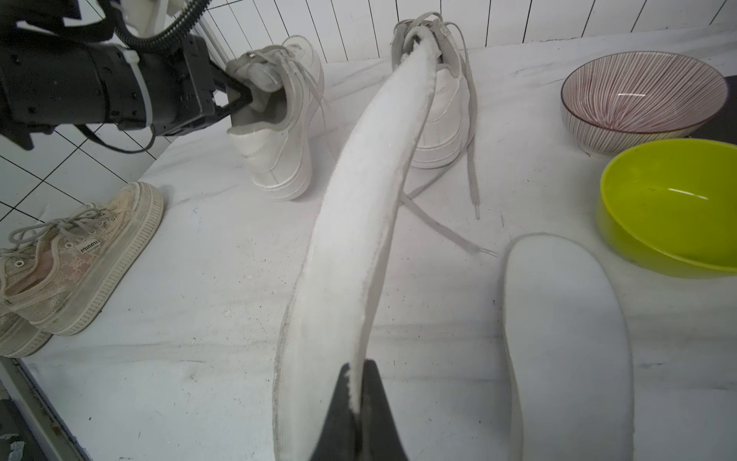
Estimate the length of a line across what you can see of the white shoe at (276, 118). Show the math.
Actual size: about 9.5 cm
Edge pixels: (230, 118), (311, 118)
Size in pixels = 311 - 230 = 81 px
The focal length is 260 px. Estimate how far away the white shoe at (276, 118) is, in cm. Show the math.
Depth = focal length * actual size / size in pixels = 260 * 9.5 / 81 = 30.5 cm
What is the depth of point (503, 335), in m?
0.212
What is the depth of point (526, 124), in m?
0.345
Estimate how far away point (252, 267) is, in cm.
35.3
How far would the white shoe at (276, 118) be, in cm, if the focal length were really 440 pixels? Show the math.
Depth = focal length * actual size / size in pixels = 440 * 9.5 / 81 = 51.6 cm
